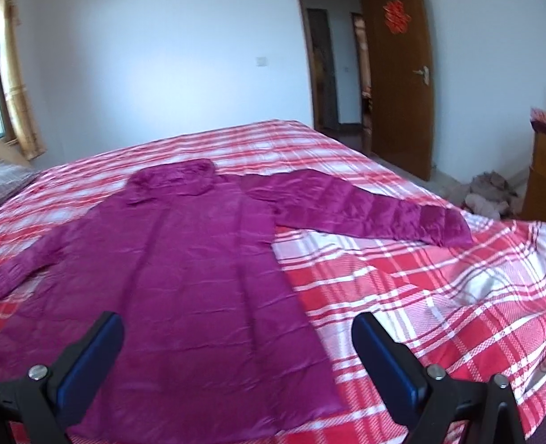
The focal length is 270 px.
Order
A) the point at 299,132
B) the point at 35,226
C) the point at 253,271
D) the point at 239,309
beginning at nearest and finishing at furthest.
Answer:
the point at 239,309 < the point at 253,271 < the point at 35,226 < the point at 299,132

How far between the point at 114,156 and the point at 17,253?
93.1cm

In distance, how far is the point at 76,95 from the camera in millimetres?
1823

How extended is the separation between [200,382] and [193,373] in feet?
0.04

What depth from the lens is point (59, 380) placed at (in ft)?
0.17

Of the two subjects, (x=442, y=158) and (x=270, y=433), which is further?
(x=442, y=158)

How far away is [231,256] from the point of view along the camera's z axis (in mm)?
363

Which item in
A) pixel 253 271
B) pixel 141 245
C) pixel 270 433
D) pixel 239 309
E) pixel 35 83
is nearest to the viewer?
pixel 270 433

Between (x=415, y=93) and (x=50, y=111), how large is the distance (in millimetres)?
3333

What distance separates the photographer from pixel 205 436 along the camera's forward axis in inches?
6.59

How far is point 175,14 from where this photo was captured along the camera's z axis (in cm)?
174.1

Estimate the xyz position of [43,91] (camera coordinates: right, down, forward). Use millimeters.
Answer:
(-2102, -1307, 1673)

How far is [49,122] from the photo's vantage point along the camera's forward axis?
5.974 feet

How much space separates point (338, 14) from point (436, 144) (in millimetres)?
2837

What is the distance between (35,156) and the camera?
4.670 ft

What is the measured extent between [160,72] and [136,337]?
238.6 cm

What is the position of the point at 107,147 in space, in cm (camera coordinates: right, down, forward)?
(-151.7, -72.1, 213.5)

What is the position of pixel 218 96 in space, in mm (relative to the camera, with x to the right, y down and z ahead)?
(-448, -1119, 2206)

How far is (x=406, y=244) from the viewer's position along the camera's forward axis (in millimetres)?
375

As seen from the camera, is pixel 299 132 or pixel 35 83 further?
pixel 35 83

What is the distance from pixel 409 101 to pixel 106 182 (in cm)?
241.1

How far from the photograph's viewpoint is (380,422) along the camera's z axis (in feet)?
0.58

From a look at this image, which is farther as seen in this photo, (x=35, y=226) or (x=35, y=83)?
(x=35, y=83)
